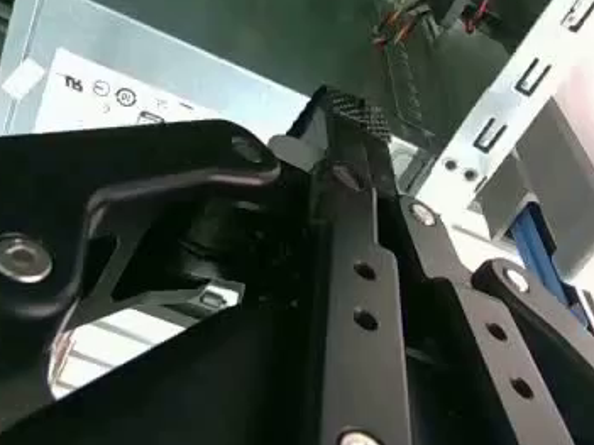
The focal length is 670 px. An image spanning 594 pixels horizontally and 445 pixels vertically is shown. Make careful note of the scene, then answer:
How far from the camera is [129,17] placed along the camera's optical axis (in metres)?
0.20

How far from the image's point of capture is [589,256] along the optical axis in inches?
10.36

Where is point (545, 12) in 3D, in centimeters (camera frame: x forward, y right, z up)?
(17.8, 6.8, 5.7)

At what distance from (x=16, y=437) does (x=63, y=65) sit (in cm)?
17.2

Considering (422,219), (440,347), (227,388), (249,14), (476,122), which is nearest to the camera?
(227,388)

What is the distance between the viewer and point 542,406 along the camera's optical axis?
0.273 ft

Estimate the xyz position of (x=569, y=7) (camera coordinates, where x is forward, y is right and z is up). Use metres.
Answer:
(0.177, 0.074, 0.058)

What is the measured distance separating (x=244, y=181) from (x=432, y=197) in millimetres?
124

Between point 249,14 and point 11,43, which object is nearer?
point 11,43

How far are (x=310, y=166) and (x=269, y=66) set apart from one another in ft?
0.32

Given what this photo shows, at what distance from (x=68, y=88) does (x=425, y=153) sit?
4.65 inches

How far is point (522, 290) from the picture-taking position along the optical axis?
0.12m

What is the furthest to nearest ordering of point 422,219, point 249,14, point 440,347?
point 249,14
point 422,219
point 440,347

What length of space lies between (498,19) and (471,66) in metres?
0.04

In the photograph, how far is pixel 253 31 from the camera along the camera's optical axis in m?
0.23

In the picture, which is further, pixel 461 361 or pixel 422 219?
pixel 422 219

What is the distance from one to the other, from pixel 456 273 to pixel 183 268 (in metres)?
0.04

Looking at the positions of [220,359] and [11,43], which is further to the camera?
[11,43]

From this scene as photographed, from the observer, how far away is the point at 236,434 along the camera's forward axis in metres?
0.07

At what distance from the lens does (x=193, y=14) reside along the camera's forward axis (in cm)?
22.2

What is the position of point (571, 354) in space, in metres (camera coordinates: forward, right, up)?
(0.105, 0.042, -0.020)

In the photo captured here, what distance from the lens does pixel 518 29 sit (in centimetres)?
18.7

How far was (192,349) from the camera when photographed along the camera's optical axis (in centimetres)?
8.0
